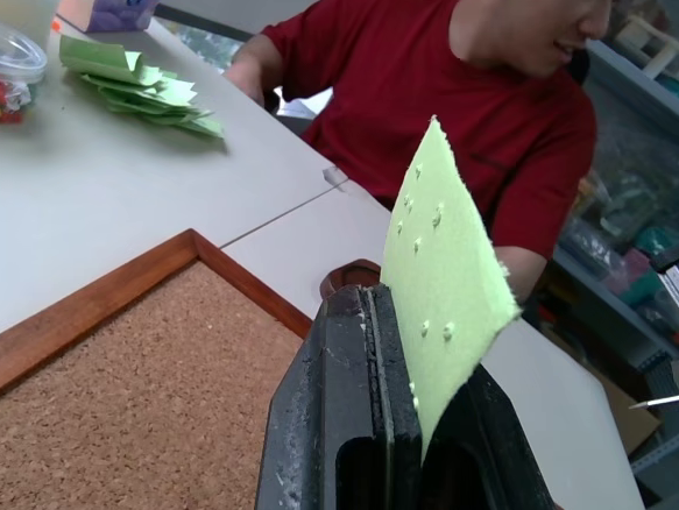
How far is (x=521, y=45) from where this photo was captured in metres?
0.623

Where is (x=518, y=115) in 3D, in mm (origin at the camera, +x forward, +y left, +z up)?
(676, -260, 202)

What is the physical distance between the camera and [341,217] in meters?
0.457

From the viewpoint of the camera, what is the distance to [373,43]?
0.735 meters

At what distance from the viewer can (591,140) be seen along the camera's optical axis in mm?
692

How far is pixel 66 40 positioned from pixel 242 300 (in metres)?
0.240

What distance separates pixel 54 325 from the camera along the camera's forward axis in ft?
0.597

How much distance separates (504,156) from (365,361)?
2.240ft

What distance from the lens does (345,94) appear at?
2.486 feet

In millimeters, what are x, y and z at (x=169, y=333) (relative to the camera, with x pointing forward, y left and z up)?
(215, 80, -37)

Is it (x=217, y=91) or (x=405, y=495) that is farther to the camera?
(x=217, y=91)

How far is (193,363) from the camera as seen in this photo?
0.687 ft

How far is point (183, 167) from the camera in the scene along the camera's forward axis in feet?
1.224

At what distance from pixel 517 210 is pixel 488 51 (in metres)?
0.229

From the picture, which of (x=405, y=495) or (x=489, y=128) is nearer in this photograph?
(x=405, y=495)

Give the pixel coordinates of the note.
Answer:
(439,275)

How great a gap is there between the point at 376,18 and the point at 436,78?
0.144 m

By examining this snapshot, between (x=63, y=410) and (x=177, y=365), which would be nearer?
(x=63, y=410)
